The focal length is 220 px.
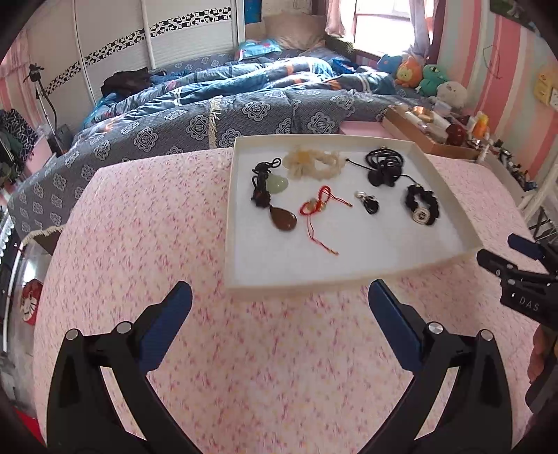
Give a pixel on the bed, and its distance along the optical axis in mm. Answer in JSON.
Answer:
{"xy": [209, 115], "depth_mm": 539}

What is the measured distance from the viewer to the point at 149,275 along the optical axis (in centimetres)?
20.7

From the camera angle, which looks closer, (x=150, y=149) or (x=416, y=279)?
(x=416, y=279)

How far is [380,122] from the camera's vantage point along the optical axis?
0.635 meters

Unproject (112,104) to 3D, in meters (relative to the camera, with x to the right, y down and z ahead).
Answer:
(-1.340, -0.952, 1.145)

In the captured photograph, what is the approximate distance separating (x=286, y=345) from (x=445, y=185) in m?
0.326

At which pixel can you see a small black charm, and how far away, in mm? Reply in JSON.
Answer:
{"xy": [369, 204], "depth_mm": 264}

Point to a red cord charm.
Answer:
(315, 206)

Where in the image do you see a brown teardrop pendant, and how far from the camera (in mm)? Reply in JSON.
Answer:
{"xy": [282, 218], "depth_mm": 247}

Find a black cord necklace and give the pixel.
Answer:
(383,167)

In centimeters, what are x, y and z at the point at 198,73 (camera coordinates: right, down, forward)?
(-50.8, -94.4, 106.0)

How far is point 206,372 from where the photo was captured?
0.496ft

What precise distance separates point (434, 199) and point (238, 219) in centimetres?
28.3

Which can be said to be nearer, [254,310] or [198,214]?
[254,310]

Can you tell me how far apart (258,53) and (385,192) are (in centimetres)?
202.3

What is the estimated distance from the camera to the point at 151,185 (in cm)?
29.8

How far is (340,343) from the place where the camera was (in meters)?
0.171

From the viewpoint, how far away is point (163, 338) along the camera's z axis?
0.072 meters

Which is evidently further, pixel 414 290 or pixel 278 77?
pixel 278 77

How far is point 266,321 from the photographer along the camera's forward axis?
18.5cm

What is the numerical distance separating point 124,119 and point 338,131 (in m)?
1.217

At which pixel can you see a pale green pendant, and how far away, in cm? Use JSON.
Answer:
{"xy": [277, 183], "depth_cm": 28.2}

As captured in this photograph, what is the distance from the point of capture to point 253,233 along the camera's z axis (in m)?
0.243
